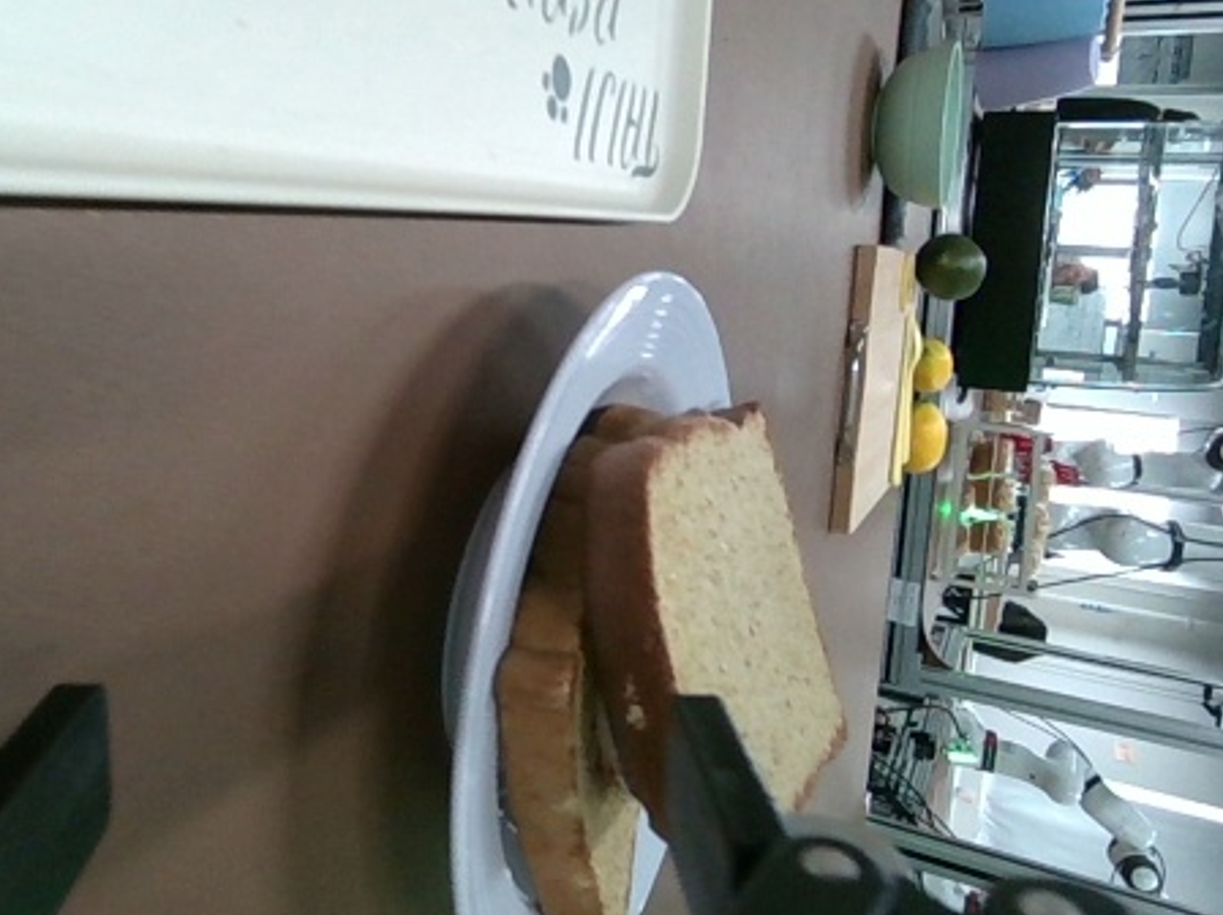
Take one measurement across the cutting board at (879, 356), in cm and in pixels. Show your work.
True span ≈ 23.6 cm
Edges: (865, 518), (889, 249)
Span in pixels = sqrt((889 - 865)^2 + (518 - 249)^2) = 270 px
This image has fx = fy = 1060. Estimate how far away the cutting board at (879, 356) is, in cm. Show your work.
Depth = focal length * true span / span in pixels = 1060 * 23.6 / 270 = 92.7 cm
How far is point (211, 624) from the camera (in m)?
0.199
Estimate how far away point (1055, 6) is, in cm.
102.1
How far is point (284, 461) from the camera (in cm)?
21.5
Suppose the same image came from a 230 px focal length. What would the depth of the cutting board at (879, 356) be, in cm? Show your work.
Depth = focal length * true span / span in pixels = 230 * 23.6 / 270 = 20.1 cm
